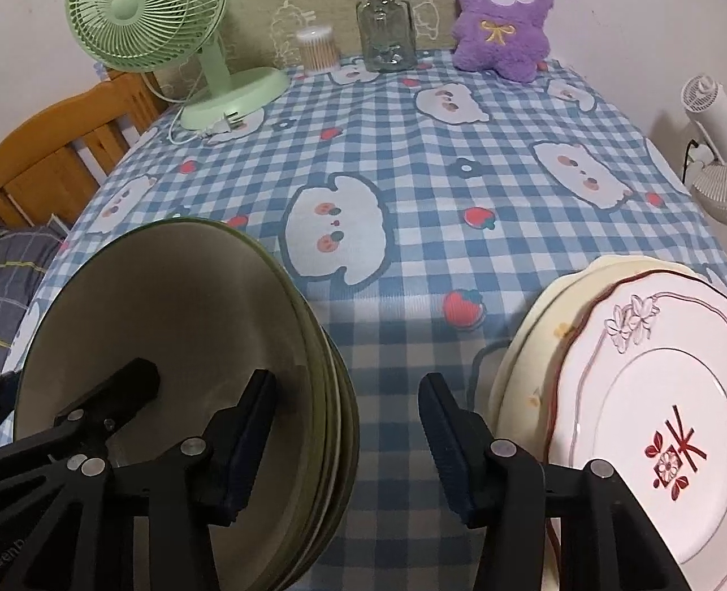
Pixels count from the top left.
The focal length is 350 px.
How far does the checked tablecloth seen at [405, 187] lie from the point of view of this shot?
1: 4.9cm 2: 14.9cm 3: 8.5cm 4: 26.1cm
Answer: 4
What's the distance from my viewpoint to the spot at pixel [354, 72]?
1: 186.5cm 2: 89.4cm 3: 20.5cm 4: 42.8cm
Answer: 4
Tell me: the spot at pixel [111, 380] or the spot at pixel [578, 47], which is nearer the camera?
1: the spot at pixel [111, 380] 2: the spot at pixel [578, 47]
Answer: 1
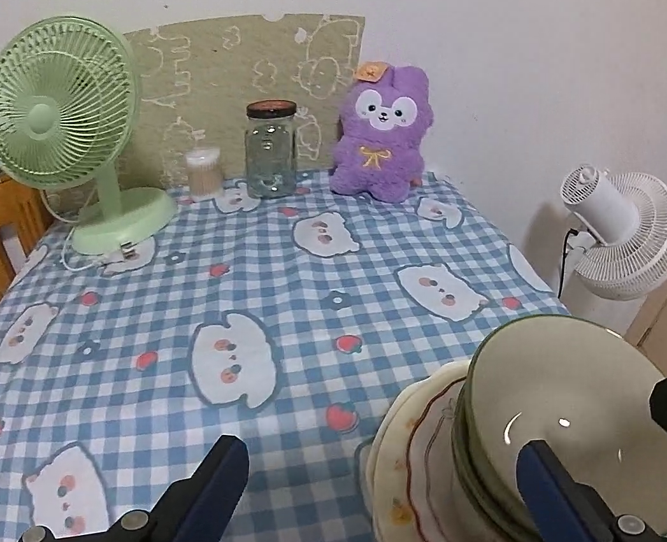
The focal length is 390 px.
How far does the spot at pixel [444, 16] lie from the point of view of this shot?
1: 100.7cm 2: 53.7cm
Answer: 2
What's the distance from my viewpoint to the purple plush seen at [383, 139]?
1: 27.2cm 2: 54.4cm 3: 6.8cm 4: 13.6cm
Answer: 2
Tell me: the checked tablecloth seen at [249, 285] or the spot at pixel [478, 111], which is nearer the camera?
1: the checked tablecloth seen at [249, 285] 2: the spot at pixel [478, 111]
Answer: 1
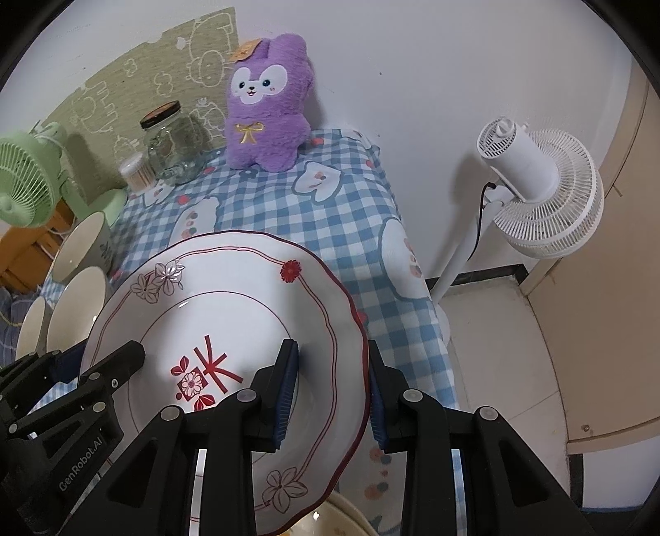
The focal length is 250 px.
How far does the spot at pixel [185, 219] lie from the point of view of this shot?
1: 17.7cm 2: 30.6cm 3: 53.0cm
Answer: 2
What's the distance from my viewpoint to the white plate seen at [231, 313]?
1: 14.4cm 2: 27.3cm 3: 98.0cm 4: 51.8cm
Answer: 1
Tell me: the white standing fan seen at [536, 185] or the spot at pixel [447, 205], which is nearer the camera?
1: the spot at pixel [447, 205] 2: the white standing fan seen at [536, 185]
Answer: 2
